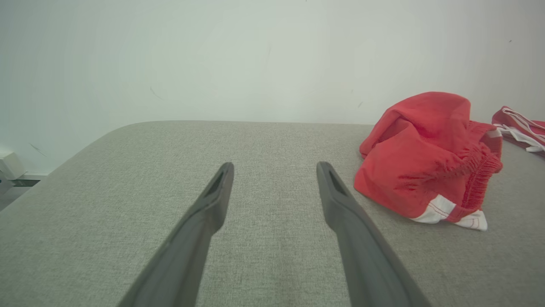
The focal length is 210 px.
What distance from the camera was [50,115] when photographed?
59.9 cm

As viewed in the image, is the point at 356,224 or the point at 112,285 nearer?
the point at 356,224

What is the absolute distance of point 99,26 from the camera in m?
0.49

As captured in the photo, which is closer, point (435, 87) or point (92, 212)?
point (92, 212)

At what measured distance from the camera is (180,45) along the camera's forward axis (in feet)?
1.70

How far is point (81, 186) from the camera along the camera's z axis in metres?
0.26

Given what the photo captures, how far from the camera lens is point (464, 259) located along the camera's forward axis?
0.19 m

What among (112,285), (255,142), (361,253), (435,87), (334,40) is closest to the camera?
(361,253)

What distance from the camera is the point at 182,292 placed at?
0.06 meters

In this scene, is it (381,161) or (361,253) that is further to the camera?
(381,161)

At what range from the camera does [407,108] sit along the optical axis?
25.3 centimetres

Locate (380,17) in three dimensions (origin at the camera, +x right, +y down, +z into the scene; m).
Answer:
(0.268, -0.363, 0.491)

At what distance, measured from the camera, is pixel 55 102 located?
579mm

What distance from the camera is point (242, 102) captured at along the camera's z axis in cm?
59.5

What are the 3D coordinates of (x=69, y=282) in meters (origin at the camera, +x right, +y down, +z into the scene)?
(-0.173, 0.102, 0.161)

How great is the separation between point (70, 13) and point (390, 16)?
804 millimetres

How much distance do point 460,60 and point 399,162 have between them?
586 millimetres

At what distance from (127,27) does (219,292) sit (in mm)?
648

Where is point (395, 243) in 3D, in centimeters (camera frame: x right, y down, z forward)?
(12.1, 7.9, 19.8)

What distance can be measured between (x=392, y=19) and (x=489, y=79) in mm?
364

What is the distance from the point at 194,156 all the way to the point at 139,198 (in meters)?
0.10

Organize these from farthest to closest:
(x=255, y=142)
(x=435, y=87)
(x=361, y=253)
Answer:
1. (x=435, y=87)
2. (x=255, y=142)
3. (x=361, y=253)

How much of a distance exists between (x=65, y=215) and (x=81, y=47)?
0.54 m
